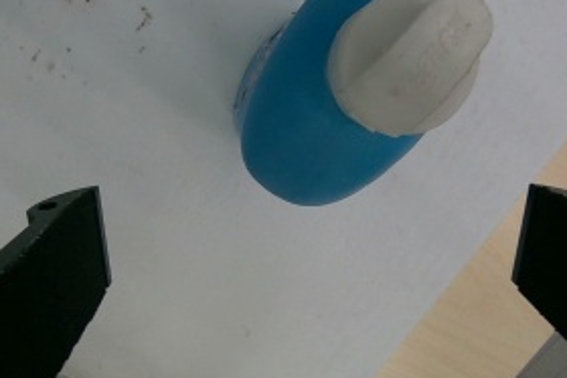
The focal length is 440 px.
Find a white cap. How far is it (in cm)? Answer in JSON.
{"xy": [410, 43], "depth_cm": 8.9}
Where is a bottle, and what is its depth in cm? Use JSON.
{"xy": [359, 77], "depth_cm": 9.6}
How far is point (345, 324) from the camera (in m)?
0.327
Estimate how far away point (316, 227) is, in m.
0.309
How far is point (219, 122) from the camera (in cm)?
28.8
